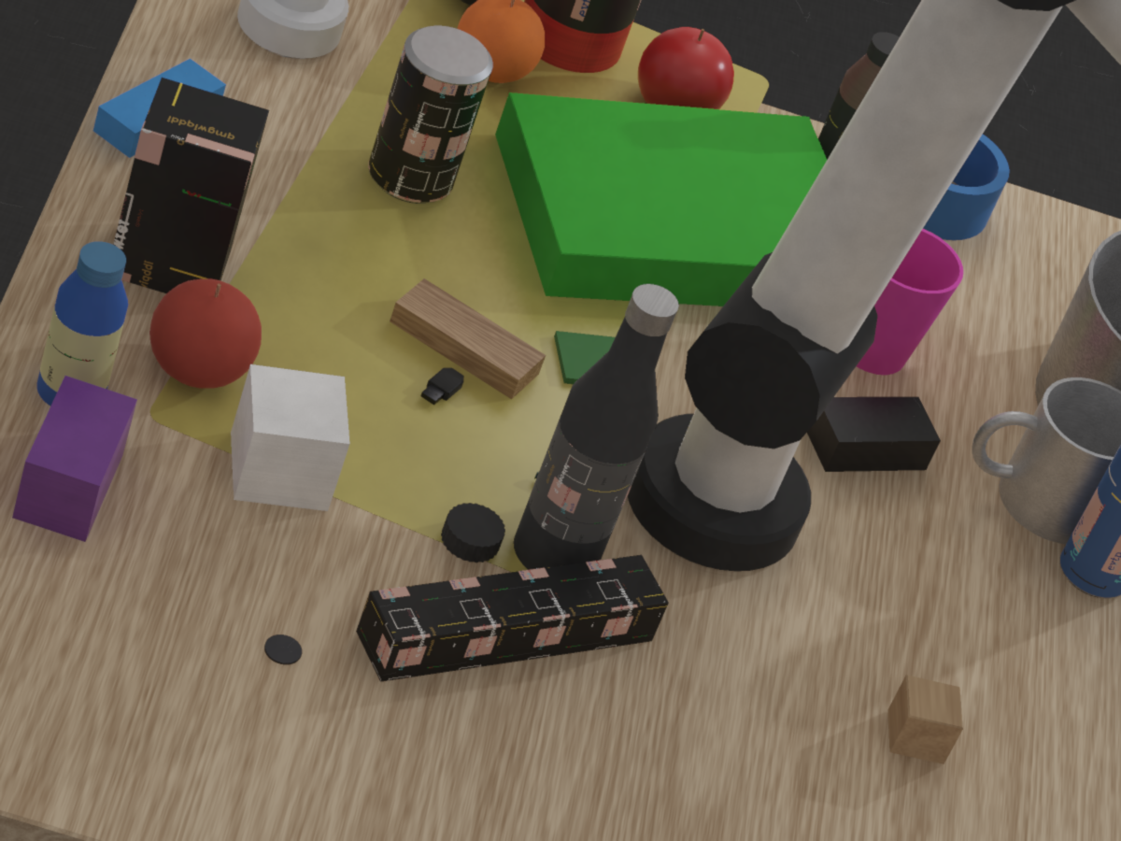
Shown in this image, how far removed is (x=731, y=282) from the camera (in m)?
2.406

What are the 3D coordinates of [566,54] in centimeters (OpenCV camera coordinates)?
(0.5, -29.0, 257.4)

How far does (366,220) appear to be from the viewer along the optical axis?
2.381 m

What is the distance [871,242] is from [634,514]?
0.965 ft

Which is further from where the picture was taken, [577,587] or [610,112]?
[610,112]

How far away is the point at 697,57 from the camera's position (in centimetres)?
252.8

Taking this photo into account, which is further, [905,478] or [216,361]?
[905,478]

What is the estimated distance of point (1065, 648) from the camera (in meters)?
2.255

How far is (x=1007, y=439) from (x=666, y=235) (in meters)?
0.294

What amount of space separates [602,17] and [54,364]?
2.047ft

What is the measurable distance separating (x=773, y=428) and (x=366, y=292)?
354 millimetres

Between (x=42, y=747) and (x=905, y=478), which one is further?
(x=905, y=478)

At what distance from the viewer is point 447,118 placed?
235.2 cm

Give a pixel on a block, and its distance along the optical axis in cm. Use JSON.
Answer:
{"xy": [74, 459], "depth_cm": 204.9}

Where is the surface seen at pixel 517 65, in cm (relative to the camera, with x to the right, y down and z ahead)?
(-3.3, -27.5, 251.3)

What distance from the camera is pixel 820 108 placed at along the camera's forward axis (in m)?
4.041

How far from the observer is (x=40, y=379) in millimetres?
2150

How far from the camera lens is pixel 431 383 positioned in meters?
2.261

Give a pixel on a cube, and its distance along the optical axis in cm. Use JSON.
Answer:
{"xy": [290, 437], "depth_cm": 210.1}
